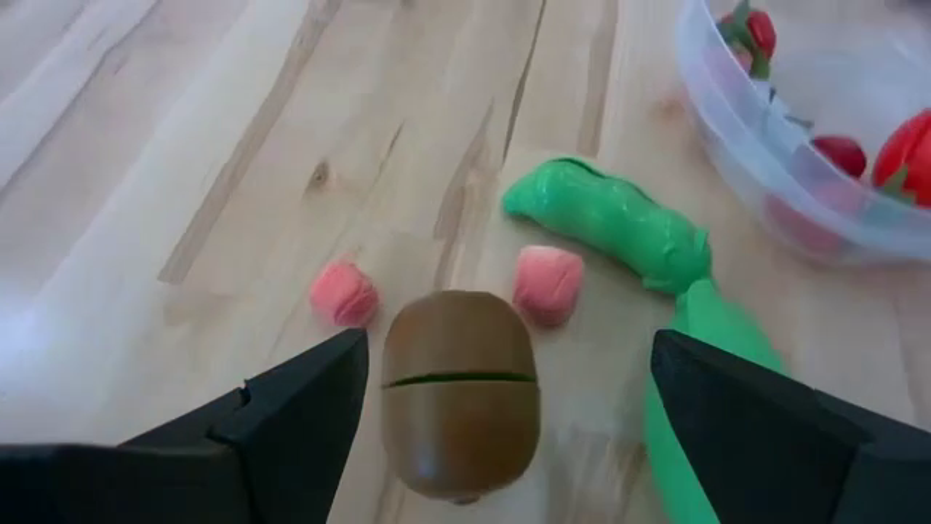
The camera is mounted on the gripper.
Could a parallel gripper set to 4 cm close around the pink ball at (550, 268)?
Yep.
